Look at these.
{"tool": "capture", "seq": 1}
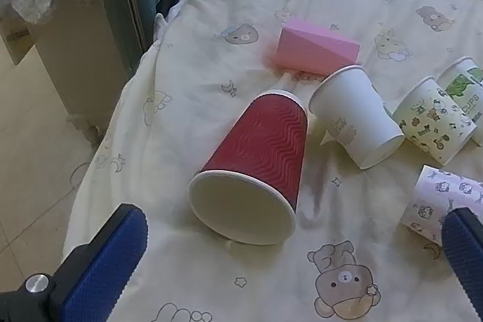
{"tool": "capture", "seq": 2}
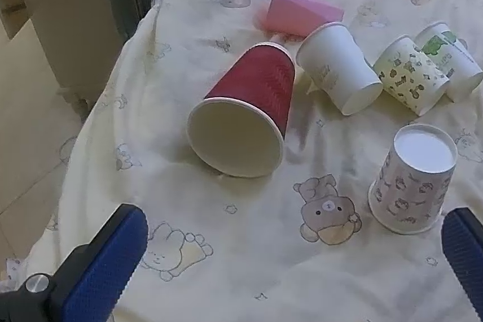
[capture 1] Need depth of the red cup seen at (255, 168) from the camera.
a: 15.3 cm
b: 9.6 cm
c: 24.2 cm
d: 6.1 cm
c
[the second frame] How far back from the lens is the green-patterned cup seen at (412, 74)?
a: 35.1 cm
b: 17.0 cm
a
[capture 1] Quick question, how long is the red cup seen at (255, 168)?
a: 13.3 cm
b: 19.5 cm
a
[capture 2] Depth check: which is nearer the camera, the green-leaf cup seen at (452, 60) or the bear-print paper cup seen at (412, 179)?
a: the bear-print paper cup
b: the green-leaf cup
a
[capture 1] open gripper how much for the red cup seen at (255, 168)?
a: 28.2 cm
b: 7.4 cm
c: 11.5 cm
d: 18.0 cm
b
